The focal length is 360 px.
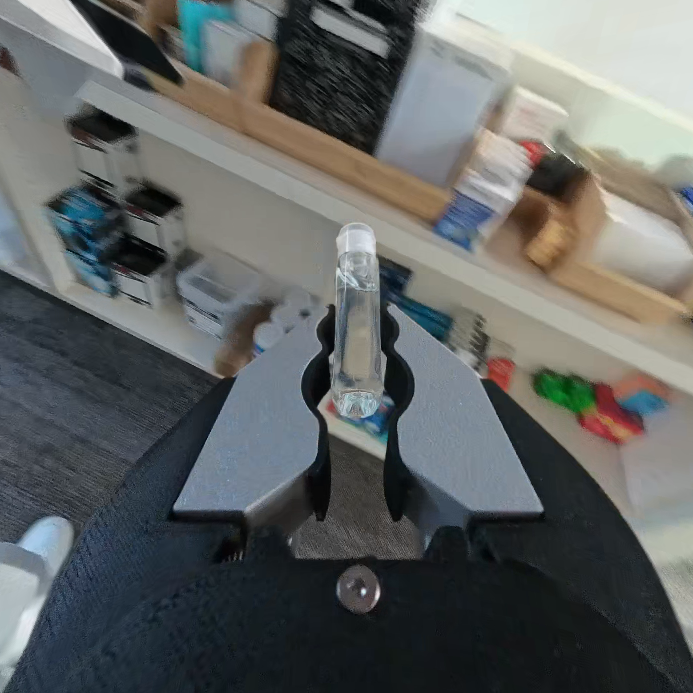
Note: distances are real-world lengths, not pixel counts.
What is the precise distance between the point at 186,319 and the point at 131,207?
365 mm

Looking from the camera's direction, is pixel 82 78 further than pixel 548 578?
Yes

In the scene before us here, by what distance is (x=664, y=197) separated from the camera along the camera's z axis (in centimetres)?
61.1

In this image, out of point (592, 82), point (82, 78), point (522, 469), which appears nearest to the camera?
point (522, 469)

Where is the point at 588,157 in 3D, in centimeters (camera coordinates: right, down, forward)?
(44.0, -34.3, 62.8)

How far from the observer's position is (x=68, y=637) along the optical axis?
0.164ft

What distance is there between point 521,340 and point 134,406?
117.5 cm

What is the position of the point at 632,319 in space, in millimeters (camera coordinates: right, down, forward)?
(465, -44, 564)

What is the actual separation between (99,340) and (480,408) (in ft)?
4.745

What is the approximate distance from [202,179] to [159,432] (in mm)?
753

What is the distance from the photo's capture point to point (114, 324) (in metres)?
1.171

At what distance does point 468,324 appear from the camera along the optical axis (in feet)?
3.057

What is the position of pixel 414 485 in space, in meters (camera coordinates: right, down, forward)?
(0.013, 0.027, 0.069)

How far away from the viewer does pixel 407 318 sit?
0.119 meters

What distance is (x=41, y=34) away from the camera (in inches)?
5.14

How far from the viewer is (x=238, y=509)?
0.065 meters

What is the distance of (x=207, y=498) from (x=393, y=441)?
0.037 metres

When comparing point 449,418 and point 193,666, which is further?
point 449,418

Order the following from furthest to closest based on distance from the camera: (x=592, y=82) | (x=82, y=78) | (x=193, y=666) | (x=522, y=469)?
1. (x=592, y=82)
2. (x=82, y=78)
3. (x=522, y=469)
4. (x=193, y=666)

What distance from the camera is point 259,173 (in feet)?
1.885

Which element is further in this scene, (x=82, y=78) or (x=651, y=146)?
(x=651, y=146)

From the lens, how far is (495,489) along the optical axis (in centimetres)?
6.6

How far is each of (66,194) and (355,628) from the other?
1329 mm
